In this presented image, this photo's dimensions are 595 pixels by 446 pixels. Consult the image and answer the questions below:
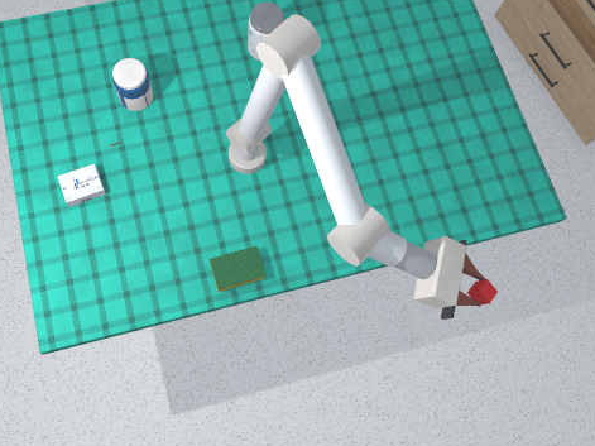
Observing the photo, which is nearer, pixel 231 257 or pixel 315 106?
pixel 315 106

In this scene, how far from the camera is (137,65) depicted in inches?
51.80

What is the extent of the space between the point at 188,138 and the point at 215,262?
301 mm

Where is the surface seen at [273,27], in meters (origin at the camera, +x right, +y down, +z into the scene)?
(-0.053, -0.429, 1.360)

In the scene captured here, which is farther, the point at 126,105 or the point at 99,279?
the point at 126,105

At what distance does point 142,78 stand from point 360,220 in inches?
25.69

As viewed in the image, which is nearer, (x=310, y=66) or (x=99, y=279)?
(x=310, y=66)

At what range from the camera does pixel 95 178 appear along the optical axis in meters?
1.32

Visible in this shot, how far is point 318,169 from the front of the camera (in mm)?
912

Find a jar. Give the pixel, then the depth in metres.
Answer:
[132,84], 1.301 metres

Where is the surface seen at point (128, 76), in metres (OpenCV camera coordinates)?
(-0.359, -0.311, 1.306)

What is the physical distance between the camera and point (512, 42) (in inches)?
103.54

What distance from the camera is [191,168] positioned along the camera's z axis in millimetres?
1376

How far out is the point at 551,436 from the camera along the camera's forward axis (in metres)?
2.17

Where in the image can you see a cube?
(483, 292)

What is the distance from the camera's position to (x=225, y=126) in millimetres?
1414

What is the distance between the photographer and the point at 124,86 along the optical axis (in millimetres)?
1300

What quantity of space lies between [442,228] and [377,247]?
516 millimetres

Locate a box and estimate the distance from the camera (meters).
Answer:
(81, 185), 1.310 meters

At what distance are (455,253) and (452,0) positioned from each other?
2.835 ft

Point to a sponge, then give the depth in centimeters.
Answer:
(238,268), 129.2 centimeters
